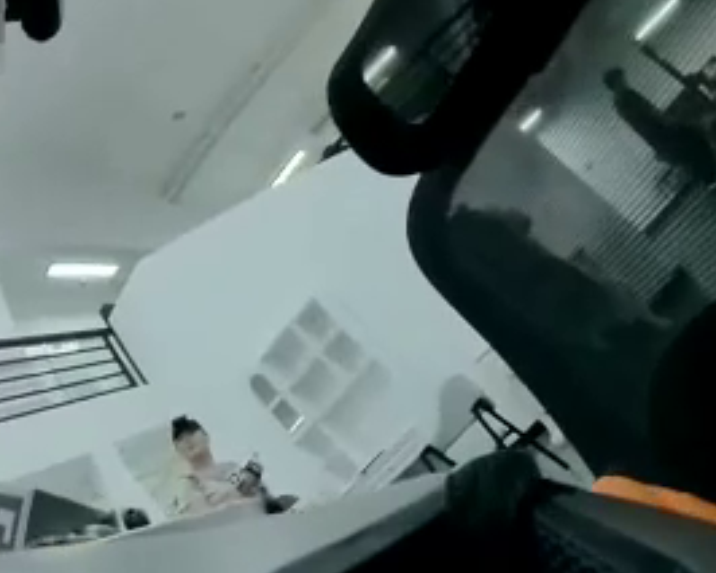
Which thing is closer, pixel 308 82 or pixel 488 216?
pixel 488 216

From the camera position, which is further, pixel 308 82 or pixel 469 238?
pixel 308 82

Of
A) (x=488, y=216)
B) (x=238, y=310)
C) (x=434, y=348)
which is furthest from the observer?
(x=238, y=310)

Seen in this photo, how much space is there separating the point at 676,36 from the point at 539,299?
218mm

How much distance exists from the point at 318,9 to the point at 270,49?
37.75 inches

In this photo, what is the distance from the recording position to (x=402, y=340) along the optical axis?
2.851 metres

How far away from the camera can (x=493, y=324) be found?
36.0 centimetres

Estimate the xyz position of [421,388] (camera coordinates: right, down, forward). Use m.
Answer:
(0.418, 0.715, 2.794)

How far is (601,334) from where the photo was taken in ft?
0.853

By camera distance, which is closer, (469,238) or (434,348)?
(469,238)

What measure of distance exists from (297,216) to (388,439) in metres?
1.804

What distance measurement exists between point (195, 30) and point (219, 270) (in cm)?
356.8

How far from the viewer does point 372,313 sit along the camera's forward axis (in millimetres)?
2944

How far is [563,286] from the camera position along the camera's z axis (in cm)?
28.3

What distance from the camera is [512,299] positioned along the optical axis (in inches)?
13.15

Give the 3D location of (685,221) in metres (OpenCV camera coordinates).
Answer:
(0.191, -0.039, 0.188)

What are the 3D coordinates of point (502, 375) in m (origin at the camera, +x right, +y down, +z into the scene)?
(0.820, 0.533, 2.257)

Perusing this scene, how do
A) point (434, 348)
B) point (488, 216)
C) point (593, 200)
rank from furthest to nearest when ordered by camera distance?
point (434, 348) → point (488, 216) → point (593, 200)

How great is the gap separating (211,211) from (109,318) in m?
3.878

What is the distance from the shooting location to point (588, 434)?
0.286 m

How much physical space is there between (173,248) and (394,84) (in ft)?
12.985

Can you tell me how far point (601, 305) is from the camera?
255mm

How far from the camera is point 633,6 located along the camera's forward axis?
0.179 m
